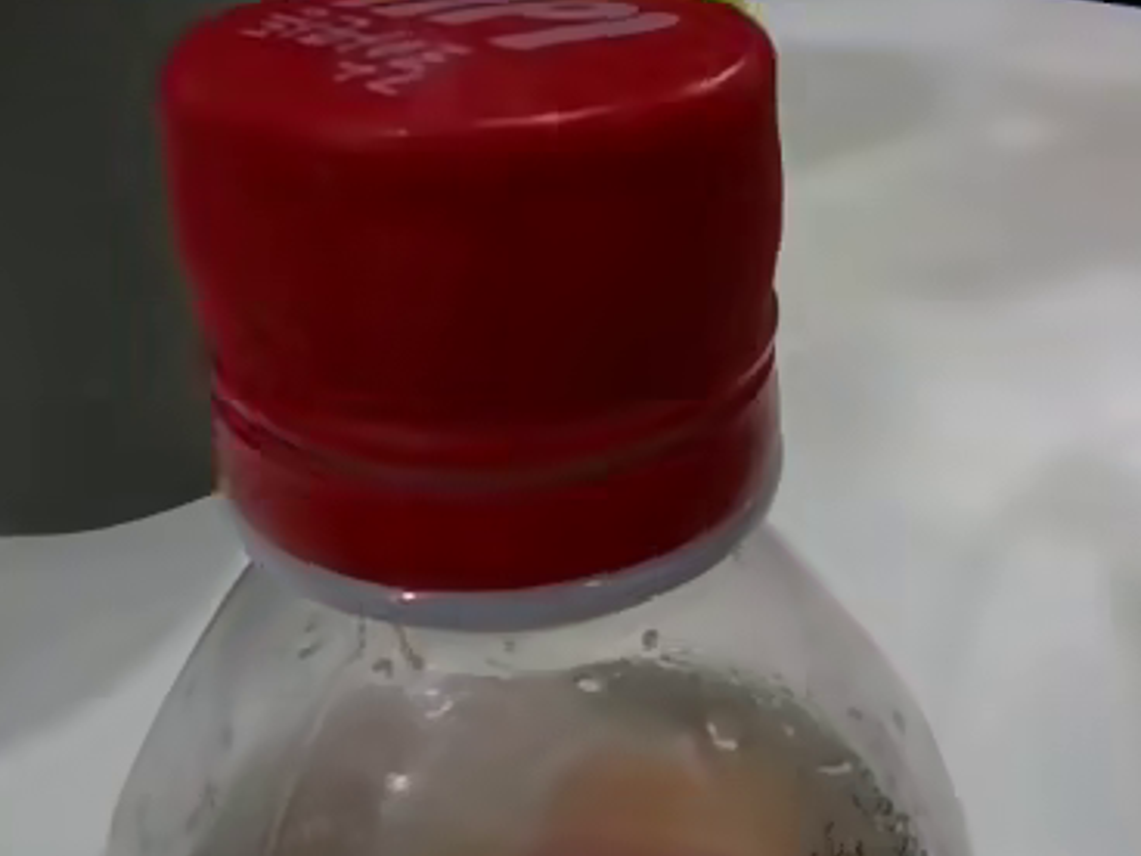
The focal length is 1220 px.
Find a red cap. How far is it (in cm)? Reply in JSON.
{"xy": [525, 277], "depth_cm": 5.2}
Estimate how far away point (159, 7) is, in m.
0.307
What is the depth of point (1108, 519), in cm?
38.9
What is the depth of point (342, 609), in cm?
6.7
